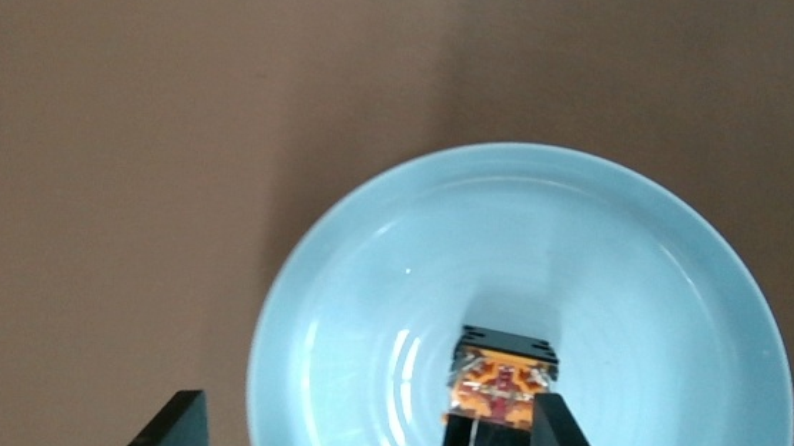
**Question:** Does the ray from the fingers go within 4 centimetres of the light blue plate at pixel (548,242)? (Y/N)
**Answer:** N.

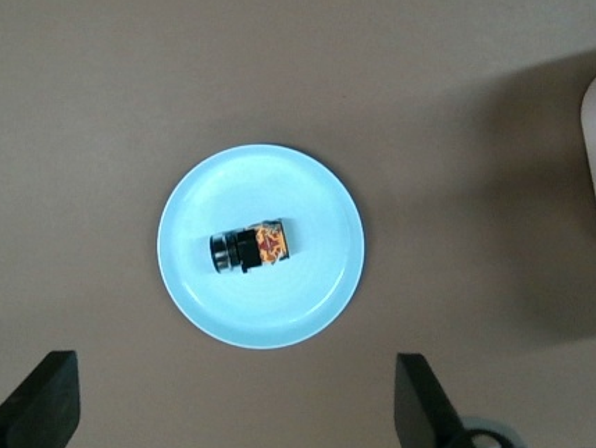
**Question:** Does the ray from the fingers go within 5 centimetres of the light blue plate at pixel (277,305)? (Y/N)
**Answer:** N.

